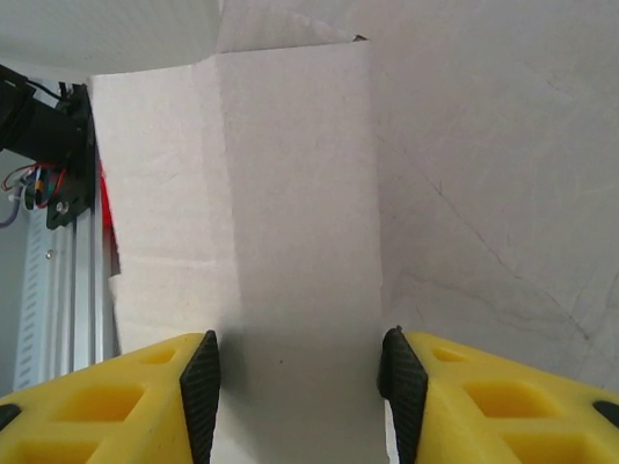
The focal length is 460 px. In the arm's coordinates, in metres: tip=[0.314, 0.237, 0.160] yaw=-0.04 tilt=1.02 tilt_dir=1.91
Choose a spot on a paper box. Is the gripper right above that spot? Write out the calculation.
Paper box: pixel (231, 99)
Where the gripper would land: (304, 359)
Error right in the picture ≈ 0.006 m (as if seen from straight overhead; perspective puts the point's pixel left of the landing spot)
Error up in the picture ≈ 0.040 m
Picture right, in the arm's axes = (cos(yaw), sin(yaw)) = (cos(-0.04), sin(-0.04)) = (0.999, -0.040)
Picture up, in the arm's axes = (-sin(yaw), cos(yaw)) = (0.040, 0.999)
Move = error right × picture right + error up × picture up = 0.006 × (0.999, -0.040) + 0.040 × (0.040, 0.999) = (0.008, 0.040) m
New position = tip + move = (0.314, 0.237) + (0.008, 0.040) = (0.322, 0.277) m
Distance to move = √(0.008² + 0.040²) = 0.041 m
Lined up (within 0.02 m)? 0.041 ≥ 0.02, so no
